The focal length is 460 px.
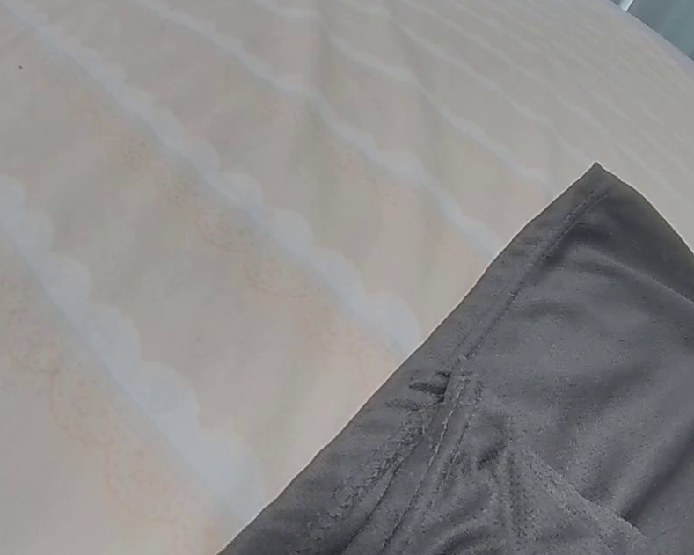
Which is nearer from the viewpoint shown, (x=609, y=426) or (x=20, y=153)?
(x=609, y=426)

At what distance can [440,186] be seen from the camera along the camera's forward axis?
0.23 meters

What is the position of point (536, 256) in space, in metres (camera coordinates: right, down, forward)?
(0.085, -0.012, 0.200)

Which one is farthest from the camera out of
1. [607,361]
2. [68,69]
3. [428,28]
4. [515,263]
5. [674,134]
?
[674,134]

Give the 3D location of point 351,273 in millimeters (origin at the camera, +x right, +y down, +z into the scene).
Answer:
(2, -1, 175)

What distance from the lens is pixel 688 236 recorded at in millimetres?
286

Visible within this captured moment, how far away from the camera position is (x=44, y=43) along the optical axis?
0.25 m

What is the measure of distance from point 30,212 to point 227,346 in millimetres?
99

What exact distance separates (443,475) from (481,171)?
0.17 m

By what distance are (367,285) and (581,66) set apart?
442 mm

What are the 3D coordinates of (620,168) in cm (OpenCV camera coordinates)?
(20.0, -9.1, 31.3)

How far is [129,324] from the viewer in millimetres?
141

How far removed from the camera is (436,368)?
152mm

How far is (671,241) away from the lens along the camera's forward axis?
218 millimetres

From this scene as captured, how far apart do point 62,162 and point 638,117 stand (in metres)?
0.48

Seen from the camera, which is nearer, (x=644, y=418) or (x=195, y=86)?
(x=644, y=418)

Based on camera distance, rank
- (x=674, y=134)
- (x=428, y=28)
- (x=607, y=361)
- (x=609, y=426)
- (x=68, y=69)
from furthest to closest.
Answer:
(x=674, y=134) > (x=428, y=28) > (x=68, y=69) > (x=607, y=361) > (x=609, y=426)

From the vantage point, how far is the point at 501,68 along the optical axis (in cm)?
36.7

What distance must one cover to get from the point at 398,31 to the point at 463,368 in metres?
0.30

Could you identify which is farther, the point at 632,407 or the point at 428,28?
the point at 428,28

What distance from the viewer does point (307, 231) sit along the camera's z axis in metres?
0.18

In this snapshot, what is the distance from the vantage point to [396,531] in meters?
0.11

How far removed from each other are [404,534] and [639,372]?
137 mm
